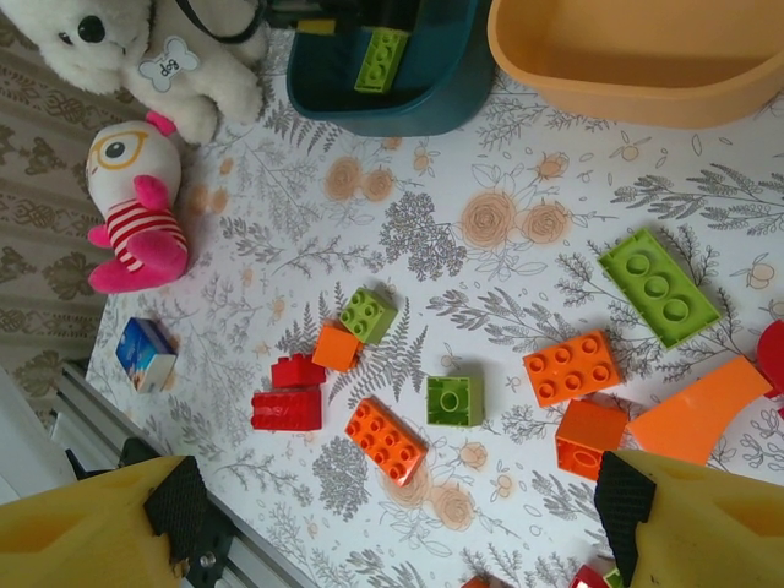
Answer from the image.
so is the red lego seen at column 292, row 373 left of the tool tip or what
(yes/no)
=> yes
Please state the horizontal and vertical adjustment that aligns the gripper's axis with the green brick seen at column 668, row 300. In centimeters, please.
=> right: 14.8; down: 4.0
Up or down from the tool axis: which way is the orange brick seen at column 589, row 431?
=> down
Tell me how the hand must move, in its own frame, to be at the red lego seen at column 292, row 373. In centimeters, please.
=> left: 8.2; down: 14.7; forward: 25.0
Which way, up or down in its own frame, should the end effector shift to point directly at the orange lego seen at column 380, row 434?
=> down
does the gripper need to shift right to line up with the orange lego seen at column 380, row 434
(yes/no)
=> no
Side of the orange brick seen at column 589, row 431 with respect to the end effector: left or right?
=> right
